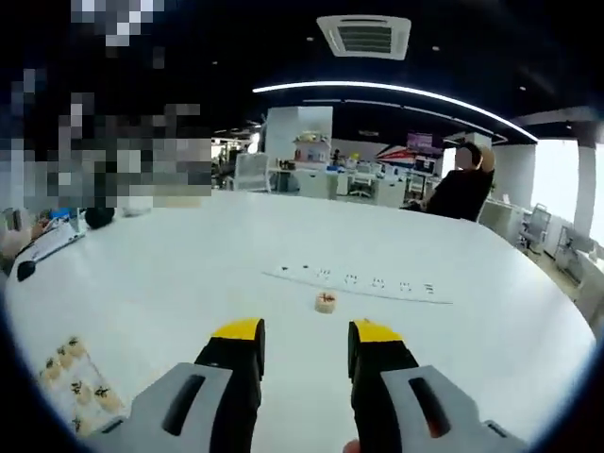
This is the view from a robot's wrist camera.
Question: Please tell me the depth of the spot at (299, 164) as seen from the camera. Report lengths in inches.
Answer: 144.6 inches

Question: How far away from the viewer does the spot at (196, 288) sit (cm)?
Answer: 24.1 centimetres

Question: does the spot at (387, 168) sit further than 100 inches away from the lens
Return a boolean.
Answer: true

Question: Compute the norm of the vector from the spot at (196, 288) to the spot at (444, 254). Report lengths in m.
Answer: 0.486 metres

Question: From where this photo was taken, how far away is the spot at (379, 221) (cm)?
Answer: 58.6 centimetres

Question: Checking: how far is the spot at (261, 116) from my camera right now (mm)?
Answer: 4323 millimetres

